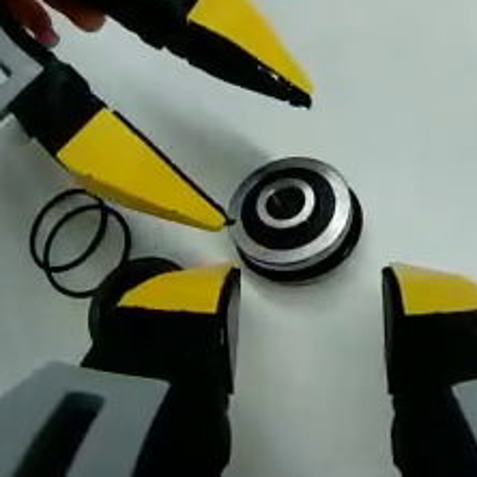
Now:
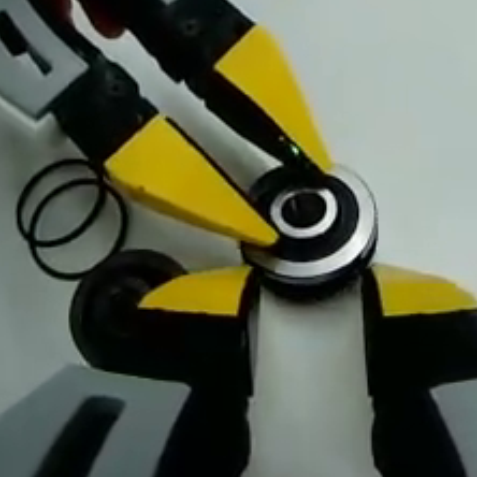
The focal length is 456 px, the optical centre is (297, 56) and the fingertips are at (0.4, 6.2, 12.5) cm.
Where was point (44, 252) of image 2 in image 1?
[59, 276]
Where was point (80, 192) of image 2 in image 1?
[85, 217]
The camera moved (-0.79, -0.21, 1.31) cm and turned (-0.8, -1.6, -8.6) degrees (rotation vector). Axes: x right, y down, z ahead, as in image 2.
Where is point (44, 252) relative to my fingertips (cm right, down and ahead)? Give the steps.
Same point in image 1: (59, 276)
Lens distortion: noticeable, but triangulation still works here
Corrected for the turn = (59, 276) rotated by (0.8, 1.6, 8.6) degrees = (47, 229)
Parallax in y = 229 - 252 = -23 px
Pixels from centre = 229 - 56 = 173 px
Depth = (focal length × move down - pixels from centre × move ahead) / parallax = (456 × (-0.21) - 173 × 1.31) / (-23) = (-95.76 - 226.63) / (-23) = -322.39 / (-23) = 14.0 cm
Right of the camera ≈ -9.5 cm
Down from the camera ≈ 7.3 cm
From the fingertips = (right, down, depth) - fingertips = (-9.5, 7.3, 14.0) - (0.4, 6.2, 12.5) = (-9.9, 1.1, 1.5) cm
Between the fingers? no
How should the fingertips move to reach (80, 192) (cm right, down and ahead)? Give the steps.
Same point in image 1: (85, 217)
Lens distortion: noticeable, but triangulation still works here
Corrected for the turn = (85, 217) rotated by (0.8, 1.6, 8.6) degrees = (80, 176)
Parallax in y = 176 - 192 = -16 px
Pixels from centre = 176 - 56 = 120 px
Depth = (focal length × move down - pixels from centre × move ahead) / parallax = (456 × (-0.21) - 120 × 1.31) / (-16) = (-95.76 - 157.2) / (-16) = -252.96 / (-16) = 15.8 cm
Right of the camera ≈ -8.5 cm
Down from the camera ≈ 5.3 cm
From the fingertips = (right, down, depth) - fingertips = (-8.5, 5.3, 15.8) - (0.4, 6.2, 12.5) = (-8.9, -0.9, 3.3) cm
Between the fingers? no
